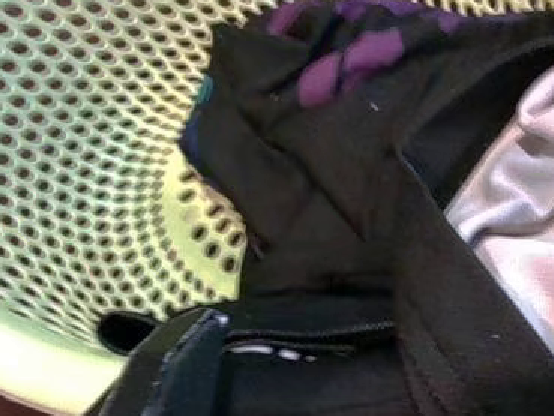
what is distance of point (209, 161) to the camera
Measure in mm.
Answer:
Roughly 283 mm.
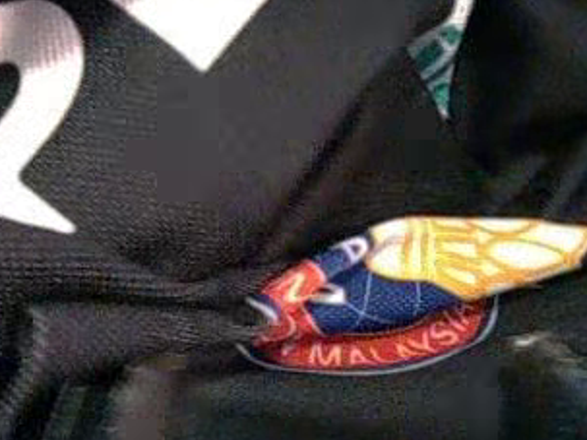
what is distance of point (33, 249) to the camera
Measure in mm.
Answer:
Roughly 92 mm.
